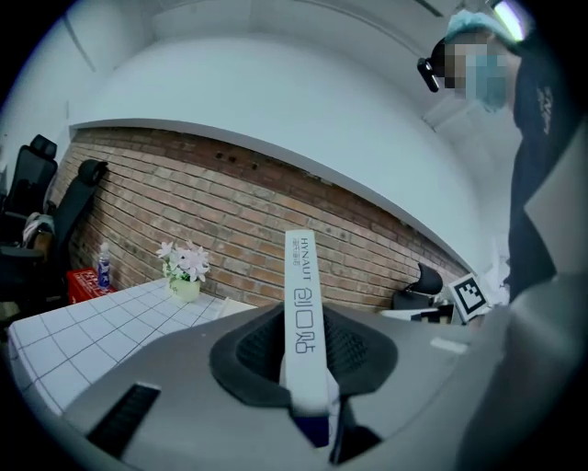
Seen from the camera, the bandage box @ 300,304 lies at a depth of 0.083 metres.
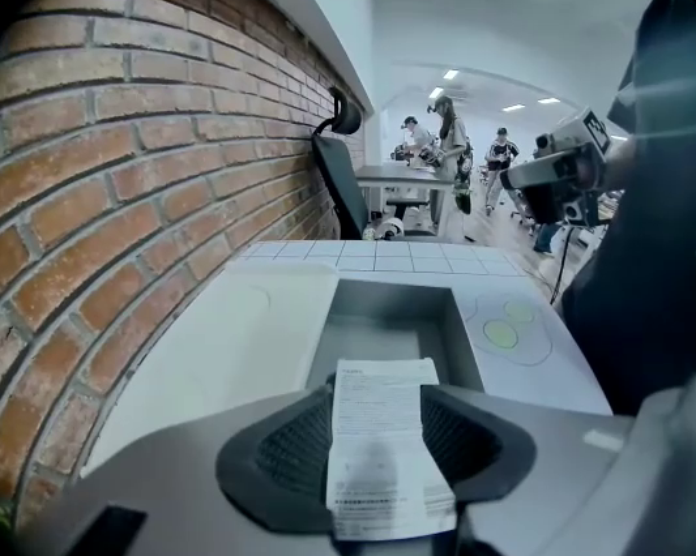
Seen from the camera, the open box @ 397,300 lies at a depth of 0.218 metres.
